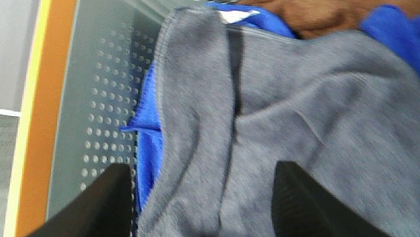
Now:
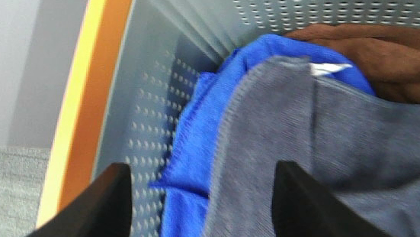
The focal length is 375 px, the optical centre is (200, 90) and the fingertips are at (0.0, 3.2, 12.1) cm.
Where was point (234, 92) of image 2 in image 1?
[160, 39]
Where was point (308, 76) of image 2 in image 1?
[219, 21]
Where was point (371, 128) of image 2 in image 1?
[287, 62]
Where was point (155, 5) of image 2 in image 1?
out of view
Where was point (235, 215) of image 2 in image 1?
[179, 138]
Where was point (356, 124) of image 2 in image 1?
[275, 61]
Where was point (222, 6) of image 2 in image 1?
out of view
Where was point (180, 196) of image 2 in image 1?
[148, 137]
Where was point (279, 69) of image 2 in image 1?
[189, 16]
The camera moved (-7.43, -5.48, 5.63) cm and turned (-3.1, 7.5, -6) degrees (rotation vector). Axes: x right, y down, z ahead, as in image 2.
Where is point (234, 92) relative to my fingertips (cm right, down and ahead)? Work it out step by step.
In image 1: (160, 39)
Lens distortion: small
With the camera's turn undone = (160, 39) rotated by (3.1, -7.5, 6) degrees = (116, 10)
Parallax in x = 116 - 234 = -118 px
Pixels from centre = 116 - 200 = -84 px
Depth = (focal length * move right - pixels from centre * move ahead) / parallax = (375 * (-7.43) - (-84) * 5.63) / (-118) = (-2786.25 - (-472.92)) / (-118) = -2313.33 / (-118) = 19.6 cm
Right of the camera = (x - centre x) * depth / focal length = (234 - 200) * 19.6 / 375 = 1.8 cm
Down from the camera = (y - centre y) * depth / focal length = (92 - 90) * 19.6 / 375 = 0.1 cm
From the fingertips = (right, down, depth) - fingertips = (1.8, 0.1, 19.6) - (0.0, 3.2, 12.1) = (1.8, -3.1, 7.5) cm
Is that point where the fingertips would close? no
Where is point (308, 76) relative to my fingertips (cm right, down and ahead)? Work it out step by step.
In image 1: (219, 21)
Lens distortion: small
With the camera's turn undone = (219, 21) rotated by (3.1, -7.5, 6) degrees = (178, 0)
Parallax in x = 178 - 308 = -130 px
Pixels from centre = 178 - 200 = -22 px
Depth = (focal length * move right - pixels from centre * move ahead) / parallax = (375 * (-7.43) - (-22) * 5.63) / (-130) = (-2786.25 - (-123.86)) / (-130) = -2662.39 / (-130) = 20.5 cm
Right of the camera = (x - centre x) * depth / focal length = (308 - 200) * 20.5 / 375 = 5.9 cm
Down from the camera = (y - centre y) * depth / focal length = (76 - 90) * 20.5 / 375 = -0.8 cm
From the fingertips = (right, down, depth) - fingertips = (5.9, -0.8, 20.5) - (0.0, 3.2, 12.1) = (5.9, -4.0, 8.4) cm
Is that point where the fingertips would close? no
